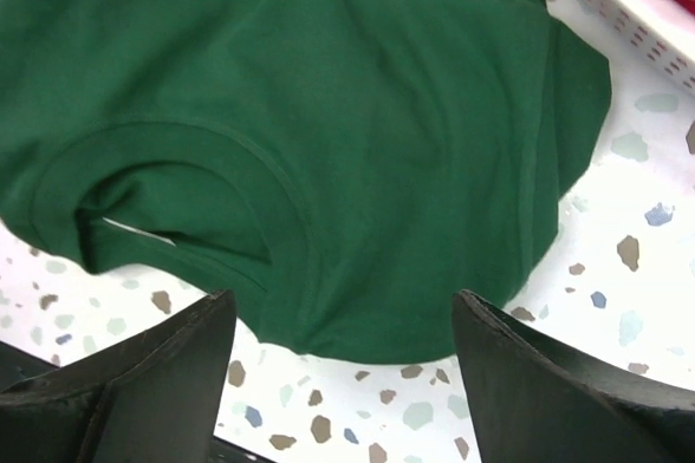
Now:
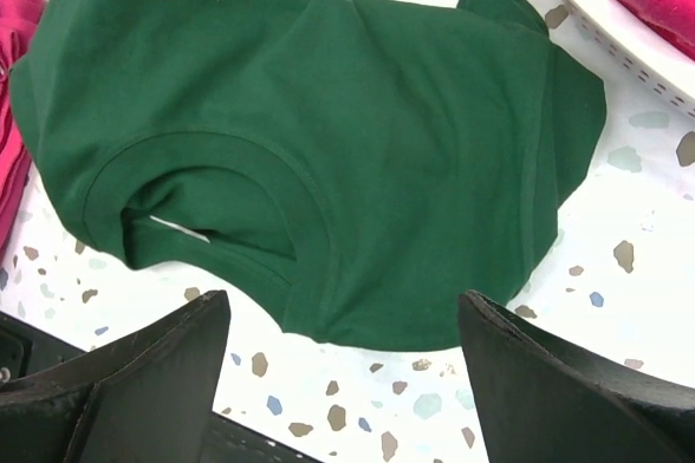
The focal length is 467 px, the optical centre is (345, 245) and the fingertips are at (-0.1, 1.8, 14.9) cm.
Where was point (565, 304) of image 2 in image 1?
[565, 305]
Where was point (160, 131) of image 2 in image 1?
[112, 123]
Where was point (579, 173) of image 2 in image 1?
[581, 163]
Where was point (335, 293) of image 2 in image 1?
[314, 301]
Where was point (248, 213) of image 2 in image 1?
[216, 213]
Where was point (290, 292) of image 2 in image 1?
[265, 299]
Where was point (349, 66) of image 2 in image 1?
[325, 45]
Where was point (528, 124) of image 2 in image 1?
[528, 110]
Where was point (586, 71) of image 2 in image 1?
[591, 49]
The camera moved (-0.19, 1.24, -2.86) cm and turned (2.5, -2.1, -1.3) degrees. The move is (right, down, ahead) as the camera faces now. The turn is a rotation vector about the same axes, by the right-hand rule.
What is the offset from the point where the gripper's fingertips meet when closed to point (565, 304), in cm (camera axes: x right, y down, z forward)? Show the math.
Same point in image 1: (565, 305)
Lens distortion: small
Corrected for the turn = (565, 305) rotated by (-2.5, 2.1, 1.3) degrees = (586, 332)
Shift in y = 332 − 304 = 28 px
Pixels from centre = 332 − 245 = 87 px
Depth = (focal length × move down − pixels from centre × move ahead) ÷ shift = (467 × 1.24 − 87 × (-2.86)) ÷ 28 = (579.08 − (-248.82)) ÷ 28 = 827.9 ÷ 28 = 29.6 cm
Right of the camera ≈ 14.1 cm
Down from the camera ≈ 3.7 cm
Offset = (right, down, depth) − fingertips = (14.1, 3.7, 29.6) − (-0.1, 1.8, 14.9) = (14.2, 1.9, 14.7) cm
If I closed now, would that point be between the fingertips? no
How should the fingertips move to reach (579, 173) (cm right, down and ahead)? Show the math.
Same point in image 1: (581, 163)
Lens distortion: small
Corrected for the turn = (581, 163) rotated by (-2.5, 2.1, 1.3) degrees = (603, 188)
Shift in x = 603 − 579 = 24 px
Pixels from centre = 603 − 345 = 258 px
Depth = (focal length × move right − pixels from centre × move ahead) ÷ shift = (467 × (-0.19) − 258 × (-2.86)) ÷ 24 = (-88.73 − (-737.88)) ÷ 24 = 649.15 ÷ 24 = 27.0 cm
Right of the camera ≈ 13.7 cm
Down from the camera ≈ -4.3 cm
Offset = (right, down, depth) − fingertips = (13.7, -4.3, 27.0) − (-0.1, 1.8, 14.9) = (13.8, -6.1, 12.1) cm
If I closed now, would that point be between the fingertips? no
